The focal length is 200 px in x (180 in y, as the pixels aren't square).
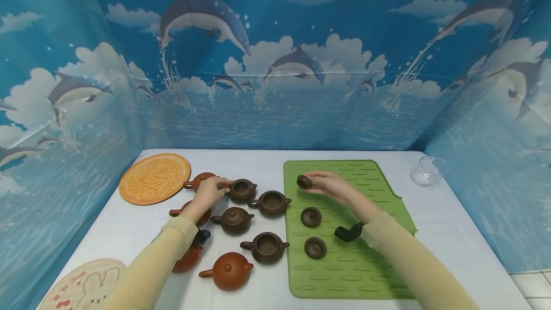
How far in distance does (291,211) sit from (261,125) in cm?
30.6

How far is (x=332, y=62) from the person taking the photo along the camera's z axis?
1.586 ft

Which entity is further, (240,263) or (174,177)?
(174,177)

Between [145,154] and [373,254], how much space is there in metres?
0.78

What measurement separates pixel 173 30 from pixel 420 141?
2.747ft

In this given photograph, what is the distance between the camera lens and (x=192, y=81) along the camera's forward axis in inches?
21.13

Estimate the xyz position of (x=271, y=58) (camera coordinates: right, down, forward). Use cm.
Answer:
(0.8, -24.2, 46.6)

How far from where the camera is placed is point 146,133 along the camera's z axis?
70.0 centimetres

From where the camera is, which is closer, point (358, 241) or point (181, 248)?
point (181, 248)

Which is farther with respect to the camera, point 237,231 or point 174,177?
point 174,177

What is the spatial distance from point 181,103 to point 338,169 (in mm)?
524

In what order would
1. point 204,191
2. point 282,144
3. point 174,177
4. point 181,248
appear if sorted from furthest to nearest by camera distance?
point 282,144
point 174,177
point 204,191
point 181,248

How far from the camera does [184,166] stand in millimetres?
688

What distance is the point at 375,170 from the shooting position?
2.115 feet

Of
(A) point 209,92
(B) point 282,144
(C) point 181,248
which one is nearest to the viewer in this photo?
(C) point 181,248

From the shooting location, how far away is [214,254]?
50.7 centimetres

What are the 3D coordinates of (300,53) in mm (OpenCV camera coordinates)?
(73, -253, 462)

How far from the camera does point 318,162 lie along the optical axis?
0.71 meters

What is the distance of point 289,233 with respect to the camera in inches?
20.40

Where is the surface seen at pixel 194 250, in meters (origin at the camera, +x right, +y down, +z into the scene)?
(-0.164, 0.238, 0.458)

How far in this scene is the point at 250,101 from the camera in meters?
0.57

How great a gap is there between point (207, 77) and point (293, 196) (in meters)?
0.42

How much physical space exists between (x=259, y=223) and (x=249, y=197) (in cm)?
7.9
